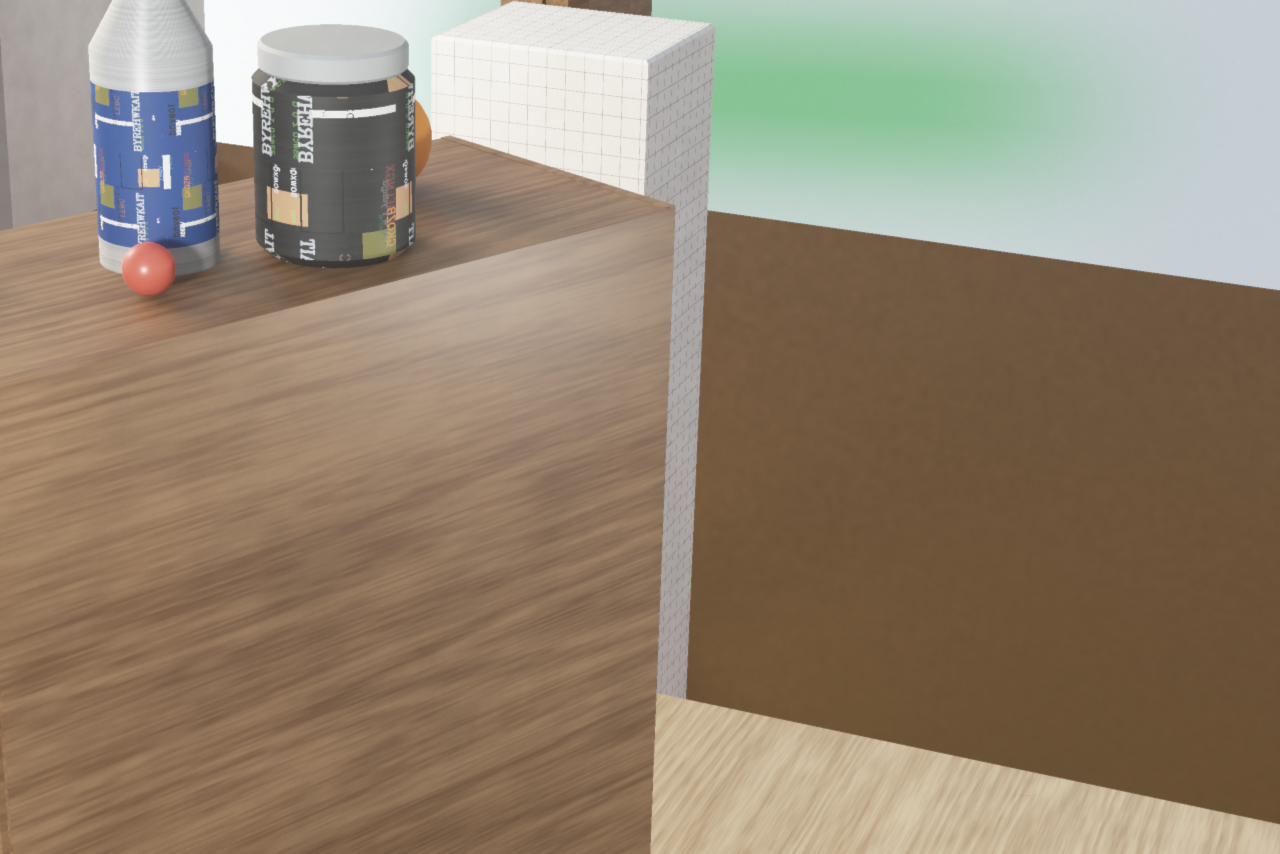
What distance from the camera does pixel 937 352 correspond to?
5228mm

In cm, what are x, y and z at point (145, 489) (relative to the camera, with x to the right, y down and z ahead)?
(-23.9, 3.0, 115.7)

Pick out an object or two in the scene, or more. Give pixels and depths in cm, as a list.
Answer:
- ball [148, 269]: 118.4 cm

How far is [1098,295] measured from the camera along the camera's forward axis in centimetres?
563.4

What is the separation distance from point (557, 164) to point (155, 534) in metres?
1.503

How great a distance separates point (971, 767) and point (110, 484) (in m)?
1.069

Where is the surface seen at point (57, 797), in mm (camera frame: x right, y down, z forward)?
(-286, 182, 1173)

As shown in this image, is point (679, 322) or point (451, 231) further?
point (679, 322)

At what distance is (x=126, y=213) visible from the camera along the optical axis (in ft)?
3.993

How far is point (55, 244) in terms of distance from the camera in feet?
4.178

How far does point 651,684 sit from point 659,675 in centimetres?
146.0

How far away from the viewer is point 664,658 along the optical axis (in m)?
2.944

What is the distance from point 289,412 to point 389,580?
0.429 feet

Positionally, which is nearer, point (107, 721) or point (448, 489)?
point (107, 721)

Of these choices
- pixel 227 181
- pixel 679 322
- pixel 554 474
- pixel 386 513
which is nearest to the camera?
pixel 386 513

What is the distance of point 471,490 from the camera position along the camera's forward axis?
131.9 centimetres

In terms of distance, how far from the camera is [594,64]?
257.0cm

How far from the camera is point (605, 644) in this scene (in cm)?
144.0
